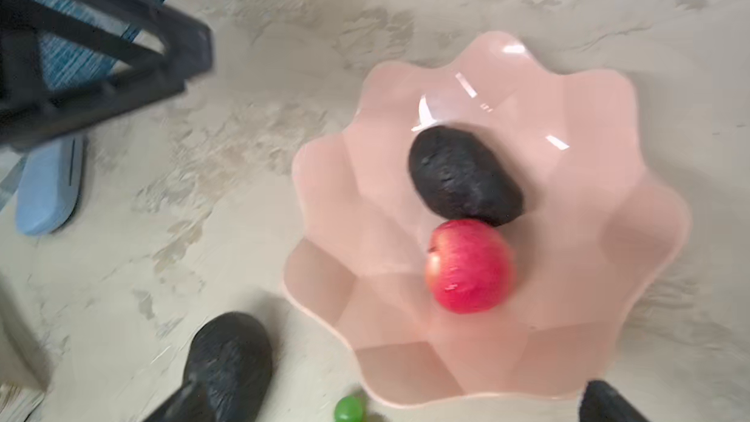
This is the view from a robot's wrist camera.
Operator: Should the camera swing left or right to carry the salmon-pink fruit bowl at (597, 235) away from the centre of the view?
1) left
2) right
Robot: 1
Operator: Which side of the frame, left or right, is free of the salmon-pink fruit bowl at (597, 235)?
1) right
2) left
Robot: 2
